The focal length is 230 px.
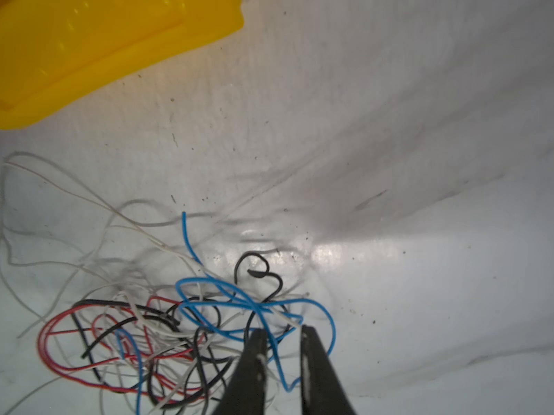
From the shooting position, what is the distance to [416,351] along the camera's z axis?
13.3 centimetres

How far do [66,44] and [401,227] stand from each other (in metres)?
0.149

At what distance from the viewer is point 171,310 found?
0.164 metres

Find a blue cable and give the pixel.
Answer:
[334, 332]

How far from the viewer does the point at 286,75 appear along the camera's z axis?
101 millimetres

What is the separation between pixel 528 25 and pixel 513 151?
0.041 meters

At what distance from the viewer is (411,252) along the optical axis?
115 millimetres

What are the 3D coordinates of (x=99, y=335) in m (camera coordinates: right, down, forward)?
(-0.144, 0.097, 0.192)

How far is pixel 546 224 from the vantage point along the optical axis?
97 millimetres

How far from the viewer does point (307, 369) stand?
0.079 m

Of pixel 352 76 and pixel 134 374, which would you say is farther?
pixel 134 374

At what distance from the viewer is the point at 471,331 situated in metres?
0.121

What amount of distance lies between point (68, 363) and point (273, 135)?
28.4cm

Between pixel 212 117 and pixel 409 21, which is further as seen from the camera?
pixel 212 117

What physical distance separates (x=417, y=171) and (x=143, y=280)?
179mm

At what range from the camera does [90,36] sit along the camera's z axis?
0.259 feet

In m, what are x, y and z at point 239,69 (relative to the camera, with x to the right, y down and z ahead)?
(-0.017, -0.058, 0.105)

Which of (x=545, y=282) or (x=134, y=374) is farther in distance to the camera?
(x=134, y=374)
